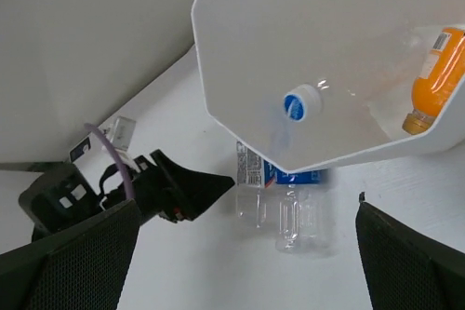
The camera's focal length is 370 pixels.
### Is the bin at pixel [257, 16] still farther away than 40 centimetres along the line the tool tip is pointing? Reply YES or NO.
NO

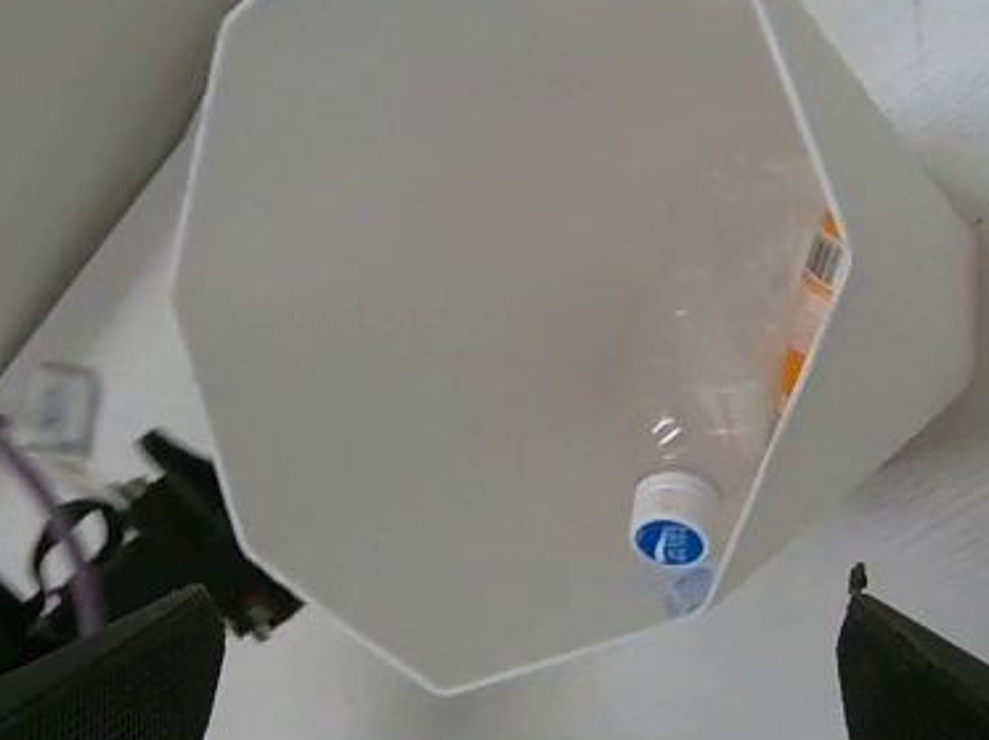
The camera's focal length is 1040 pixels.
### Is the bin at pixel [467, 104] still farther away than 16 centimetres along the line the tool tip is pointing? Reply YES or NO.
YES

